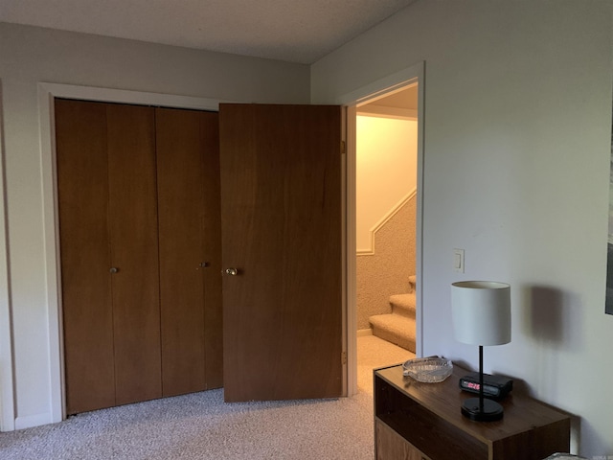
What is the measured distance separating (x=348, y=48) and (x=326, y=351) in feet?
6.69

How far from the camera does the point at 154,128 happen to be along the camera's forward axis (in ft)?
9.17

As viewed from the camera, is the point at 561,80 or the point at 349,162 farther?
the point at 349,162

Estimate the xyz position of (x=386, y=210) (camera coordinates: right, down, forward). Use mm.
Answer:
(866, -213, 4531)

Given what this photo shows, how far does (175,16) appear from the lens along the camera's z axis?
2332mm

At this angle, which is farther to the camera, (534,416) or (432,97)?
(432,97)

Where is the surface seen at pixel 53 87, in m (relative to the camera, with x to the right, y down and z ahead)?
(-1.52, -0.85, 2.51)

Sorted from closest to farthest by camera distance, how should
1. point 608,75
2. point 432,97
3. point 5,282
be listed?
point 608,75 → point 432,97 → point 5,282

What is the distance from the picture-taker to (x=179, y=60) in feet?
9.23

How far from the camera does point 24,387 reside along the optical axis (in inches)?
99.8

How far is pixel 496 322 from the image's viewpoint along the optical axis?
144cm

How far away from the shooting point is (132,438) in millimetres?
2414

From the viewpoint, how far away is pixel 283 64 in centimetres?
310

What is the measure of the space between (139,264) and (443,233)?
76.8 inches

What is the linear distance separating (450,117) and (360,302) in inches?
105

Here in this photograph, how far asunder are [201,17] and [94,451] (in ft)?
8.09

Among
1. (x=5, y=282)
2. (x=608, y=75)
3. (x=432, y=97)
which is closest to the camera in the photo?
(x=608, y=75)

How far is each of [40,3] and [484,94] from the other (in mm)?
2252

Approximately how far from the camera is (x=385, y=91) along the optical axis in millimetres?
2439

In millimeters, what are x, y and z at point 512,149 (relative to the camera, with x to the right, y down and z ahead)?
(830, -325, 1682)

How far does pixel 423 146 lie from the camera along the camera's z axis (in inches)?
84.0

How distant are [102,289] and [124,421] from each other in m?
0.83

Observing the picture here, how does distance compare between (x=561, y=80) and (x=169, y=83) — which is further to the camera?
(x=169, y=83)
